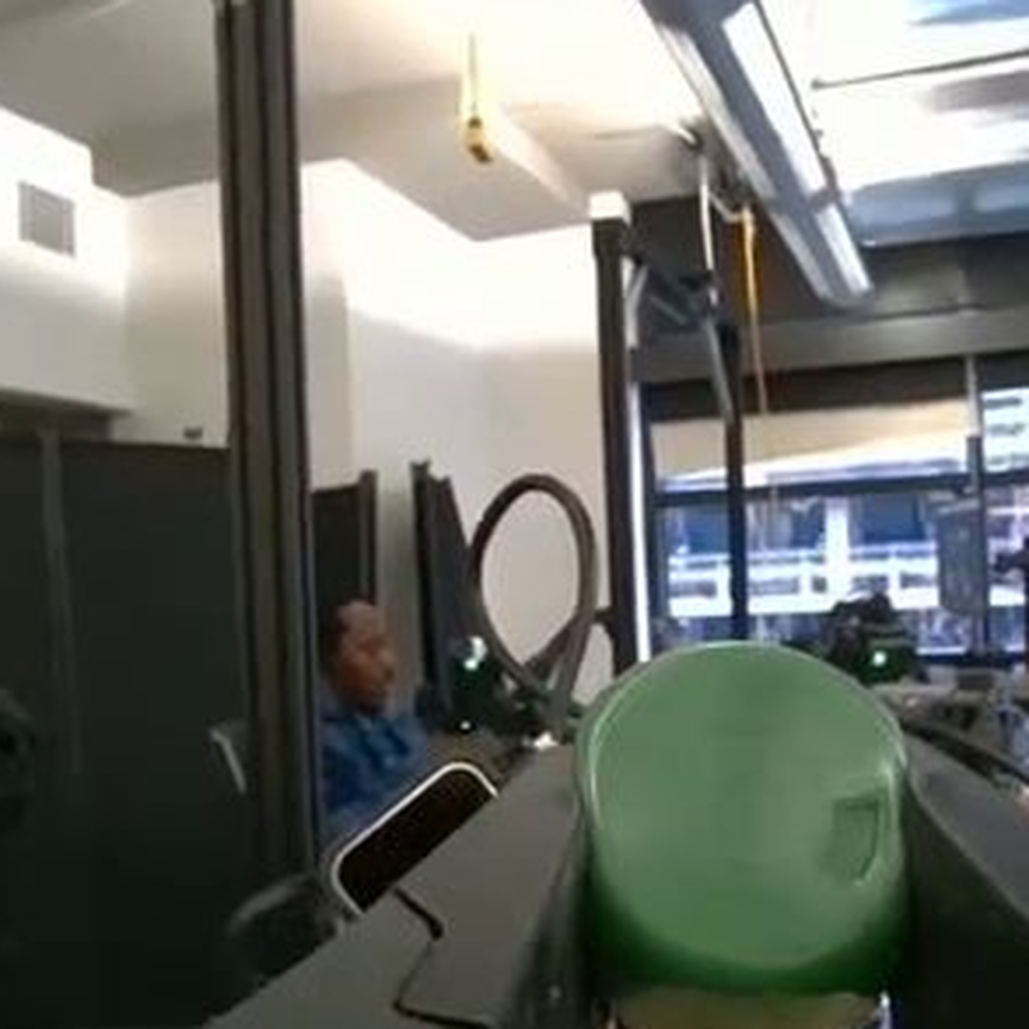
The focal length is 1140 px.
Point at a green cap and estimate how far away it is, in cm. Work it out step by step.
Location: (740, 754)
Opposite edges: (742, 645), (742, 992)
Apparent size = 992 - 645 = 347 px
Actual size ≈ 2.9 cm
Depth = focal length · actual size / apparent size = 1140 · 2.9 / 347 = 9.5 cm
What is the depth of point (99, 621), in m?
2.982
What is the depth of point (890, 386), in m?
5.098
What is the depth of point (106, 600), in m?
2.994
